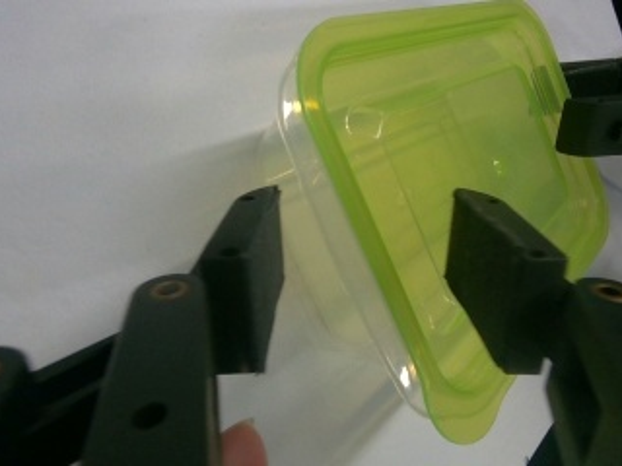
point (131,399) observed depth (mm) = 54
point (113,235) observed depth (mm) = 113
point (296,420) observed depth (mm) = 133
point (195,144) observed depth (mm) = 131
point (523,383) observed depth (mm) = 210
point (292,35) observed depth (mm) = 162
